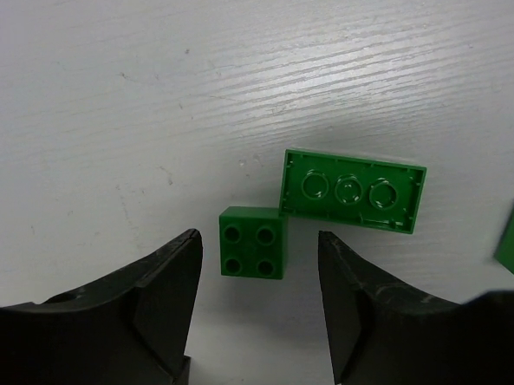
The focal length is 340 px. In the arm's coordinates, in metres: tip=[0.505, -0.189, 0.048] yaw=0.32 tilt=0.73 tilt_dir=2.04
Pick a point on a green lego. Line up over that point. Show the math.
Green lego: pixel (253, 231)
Going straight down, the gripper lands at: (262, 231)
Offset right in the picture ~ -0.004 m
Offset up in the picture ~ -0.001 m
Picture right, in the arm's axes = (cos(yaw), sin(yaw)) = (cos(0.32), sin(0.32)) = (0.949, 0.315)
Picture up, in the arm's axes = (-sin(yaw), cos(yaw)) = (-0.315, 0.949)
Move = offset right * picture right + offset up * picture up = -0.004 * (0.949, 0.315) + (-0.001) * (-0.315, 0.949) = (-0.003, -0.002) m
New position = tip + move = (0.505, -0.189) + (-0.003, -0.002) = (0.502, -0.191) m
Distance to move = sqrt((-0.003)**2 + (-0.002)**2) = 0.004 m
Lined up to begin with (within 0.02 m)? 0.004 < 0.02, so yes
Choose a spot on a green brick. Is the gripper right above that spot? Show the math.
Green brick: pixel (367, 192)
Going straight down, the gripper lands at: (262, 231)
Offset right in the picture ~ 0.048 m
Offset up in the picture ~ 0.018 m
Picture right, in the arm's axes = (cos(yaw), sin(yaw)) = (cos(0.32), sin(0.32)) = (0.949, 0.315)
Picture up, in the arm's axes = (-sin(yaw), cos(yaw)) = (-0.315, 0.949)
Move = offset right * picture right + offset up * picture up = 0.048 * (0.949, 0.315) + 0.018 * (-0.315, 0.949) = (0.040, 0.032) m
New position = tip + move = (0.505, -0.189) + (0.040, 0.032) = (0.545, -0.157) m
Distance to move = sqrt(0.040**2 + 0.032**2) = 0.051 m
Lined up (within 0.02 m)? 0.051 >= 0.02, so no
